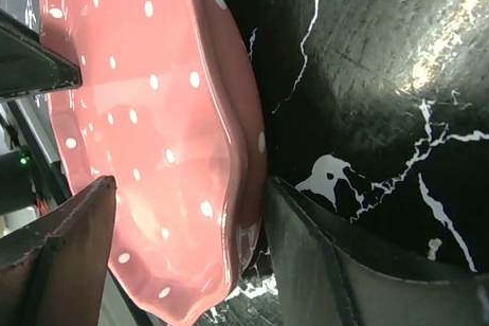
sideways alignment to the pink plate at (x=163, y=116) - Left 1.1 centimetres
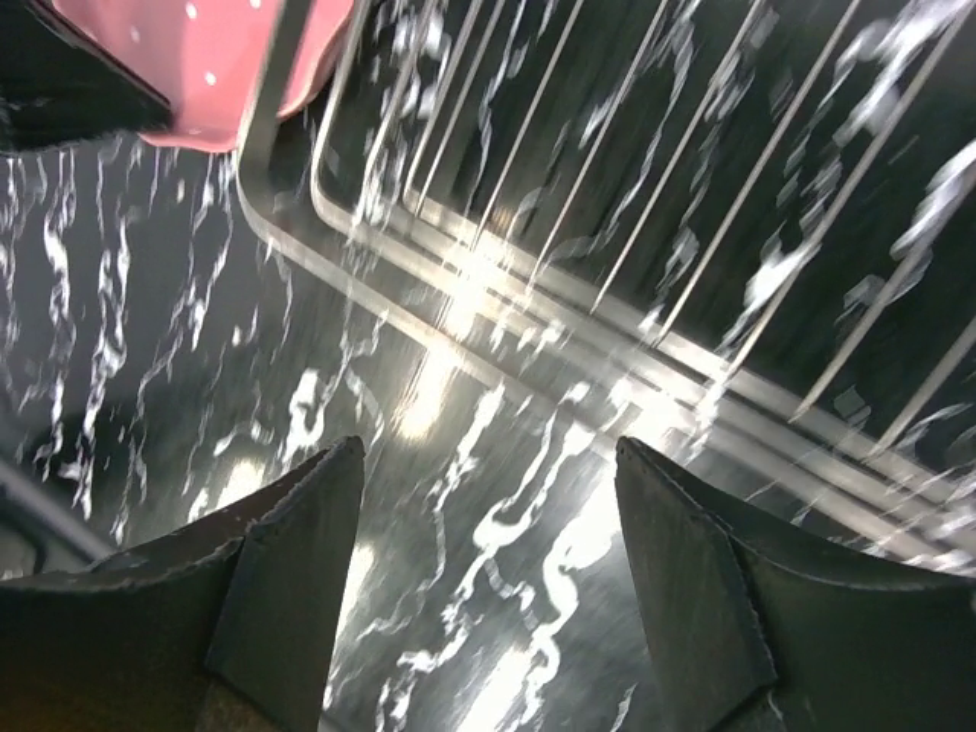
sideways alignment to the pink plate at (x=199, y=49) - Left 15.3 centimetres
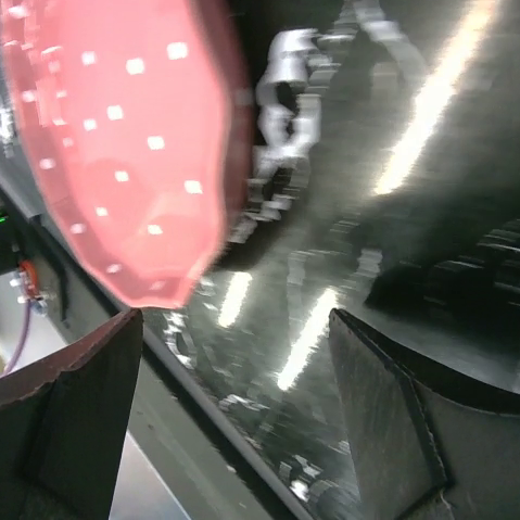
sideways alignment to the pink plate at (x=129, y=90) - Left 4.8 centimetres
